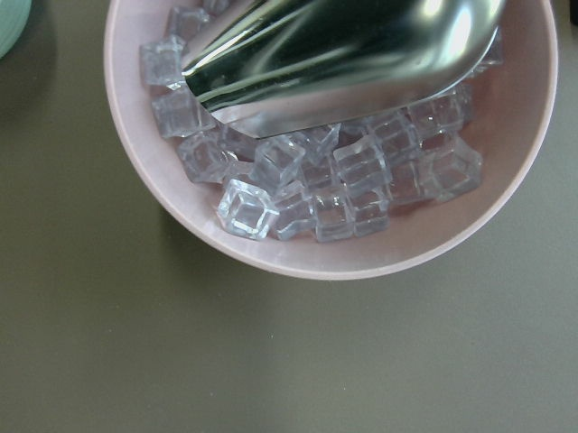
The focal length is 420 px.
camera to the point at (422, 72) distance pls
(Unit: mm) Tell me briefly.

Somewhere near 185 mm.

How far does the point at (563, 284) lie from the point of view of this shot in mm? Tell me briefly.

The camera is 279 mm from the point at (563, 284).

For this image, determine the depth of the point at (257, 210). (Unit: mm) Tell me briefly.

About 209 mm from the camera.

Which is nearer in depth, the point at (286, 307) or the point at (404, 14)? Tell me briefly.

Should be the point at (404, 14).

Work out how far the point at (284, 142) is from the camera's viewpoint. (Unit: mm) Tell me briefly.

I'd say 217 mm.

Could you work out the distance between the point at (230, 123) and the point at (404, 14) in mm? Tell me briefly.

About 92 mm.

Give me the range from the camera to the point at (230, 123). (Unit: mm) Tell me briefly.

208 mm or so.

